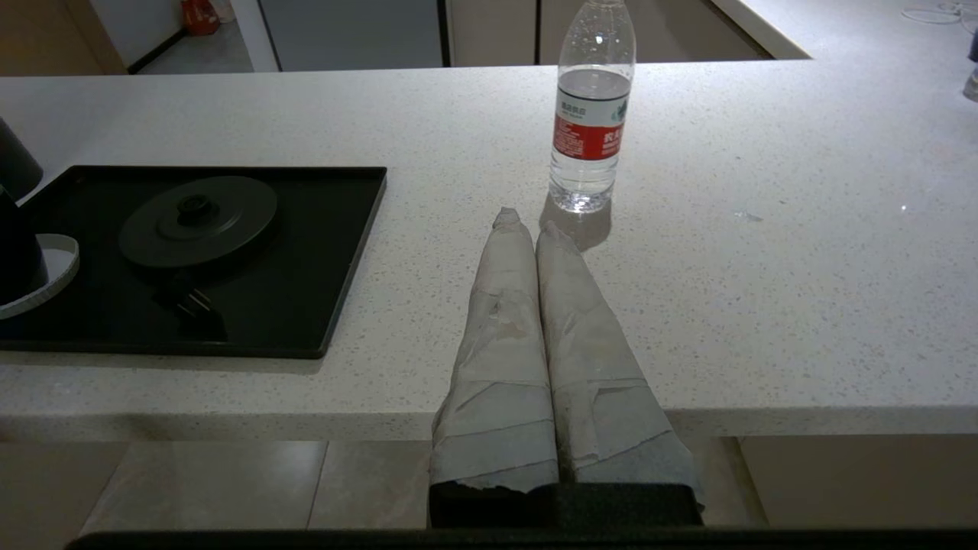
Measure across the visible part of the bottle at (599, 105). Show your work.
Actual size: about 5.8 cm
Endpoints: (556, 101), (626, 109)
Size in the image = sqrt((626 - 556)^2 + (109 - 101)^2) = 70 px
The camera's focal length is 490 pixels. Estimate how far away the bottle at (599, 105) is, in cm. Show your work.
Depth = focal length * actual size / size in the image = 490 * 5.8 / 70 = 40.6 cm
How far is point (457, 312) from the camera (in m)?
0.381
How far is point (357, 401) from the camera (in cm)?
32.8
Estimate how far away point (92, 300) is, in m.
0.395
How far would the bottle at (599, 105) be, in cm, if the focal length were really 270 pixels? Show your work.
Depth = focal length * actual size / size in the image = 270 * 5.8 / 70 = 22.4 cm
